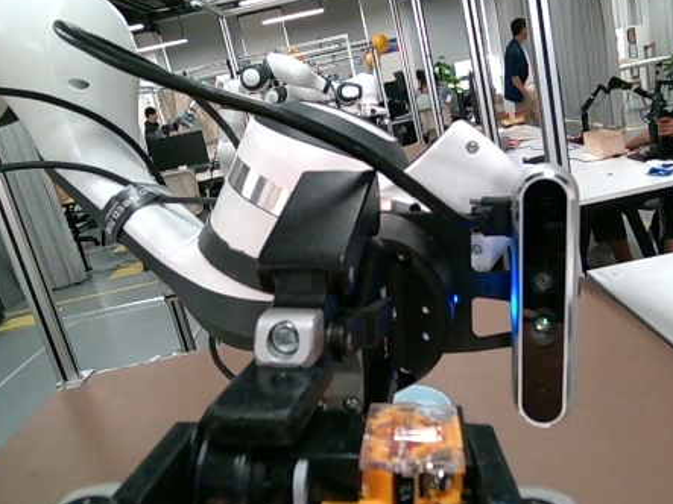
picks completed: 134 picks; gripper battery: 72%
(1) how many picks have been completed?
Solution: 134 picks
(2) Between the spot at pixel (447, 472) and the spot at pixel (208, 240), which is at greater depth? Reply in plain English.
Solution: The farther one is the spot at pixel (208, 240).
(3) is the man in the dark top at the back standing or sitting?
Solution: standing
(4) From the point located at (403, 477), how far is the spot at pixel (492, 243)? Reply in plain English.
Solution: It's about 167 mm.
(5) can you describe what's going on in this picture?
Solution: a white and black robot arm fills most of the view, with a camera mounted on its side and black cables running along it, above a brown work surface. behind it is a workshop or lab with metal frames, another white robot arm, desks and a few people.
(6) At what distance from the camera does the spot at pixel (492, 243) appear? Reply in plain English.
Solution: Its depth is about 276 mm.
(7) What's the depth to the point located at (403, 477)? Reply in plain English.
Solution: The camera is 130 mm from the point located at (403, 477).
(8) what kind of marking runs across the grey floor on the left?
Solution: yellow and white lines
